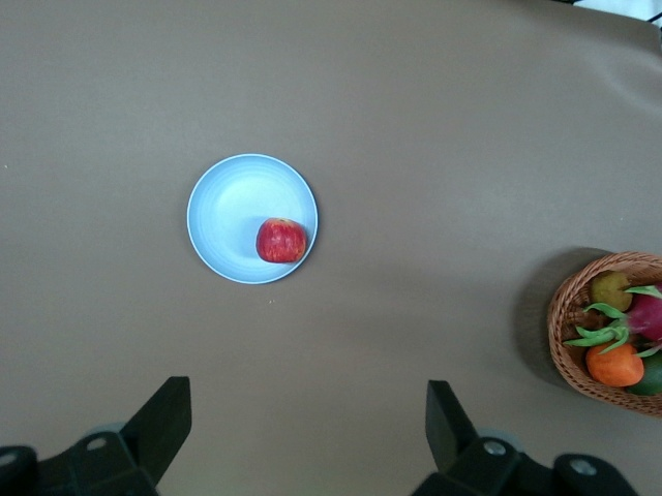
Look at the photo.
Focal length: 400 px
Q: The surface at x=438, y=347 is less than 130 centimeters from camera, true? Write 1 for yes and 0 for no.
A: 1
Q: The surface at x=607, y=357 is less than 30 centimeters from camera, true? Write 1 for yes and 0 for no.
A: 0
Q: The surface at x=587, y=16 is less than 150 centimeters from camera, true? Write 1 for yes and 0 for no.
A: 1
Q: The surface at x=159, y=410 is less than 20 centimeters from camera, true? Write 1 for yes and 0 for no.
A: 1
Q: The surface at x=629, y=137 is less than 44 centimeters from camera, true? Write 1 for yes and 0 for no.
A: 0
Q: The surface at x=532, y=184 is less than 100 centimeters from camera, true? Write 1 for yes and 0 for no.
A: 1
